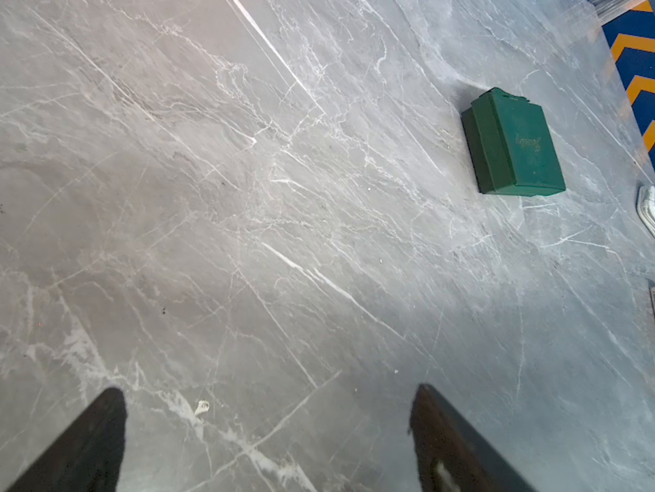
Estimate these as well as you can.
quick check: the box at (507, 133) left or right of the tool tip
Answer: right
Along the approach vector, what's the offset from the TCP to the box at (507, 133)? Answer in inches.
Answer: approximately 10 inches
